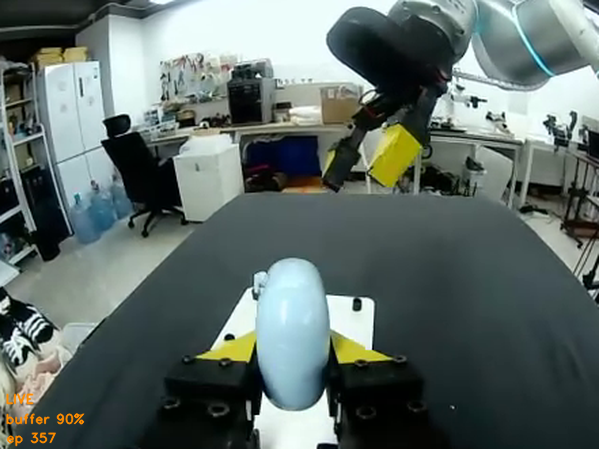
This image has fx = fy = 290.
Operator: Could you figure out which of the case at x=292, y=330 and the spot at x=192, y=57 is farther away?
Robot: The spot at x=192, y=57.
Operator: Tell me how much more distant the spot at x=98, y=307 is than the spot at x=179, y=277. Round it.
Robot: Approximately 103 cm.
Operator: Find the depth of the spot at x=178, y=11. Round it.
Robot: Approximately 268 cm.
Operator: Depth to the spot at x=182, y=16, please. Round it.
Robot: Approximately 270 cm.
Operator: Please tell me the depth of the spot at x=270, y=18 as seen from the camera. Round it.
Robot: Approximately 254 cm.
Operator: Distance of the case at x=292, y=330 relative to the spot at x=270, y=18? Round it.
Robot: Approximately 338 cm.
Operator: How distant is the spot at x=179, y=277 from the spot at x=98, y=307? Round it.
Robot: Approximately 157 cm.
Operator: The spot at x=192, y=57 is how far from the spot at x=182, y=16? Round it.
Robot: Approximately 65 cm.
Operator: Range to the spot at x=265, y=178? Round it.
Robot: Approximately 277 cm.
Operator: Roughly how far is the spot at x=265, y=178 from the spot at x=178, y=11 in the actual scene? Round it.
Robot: Approximately 259 cm.
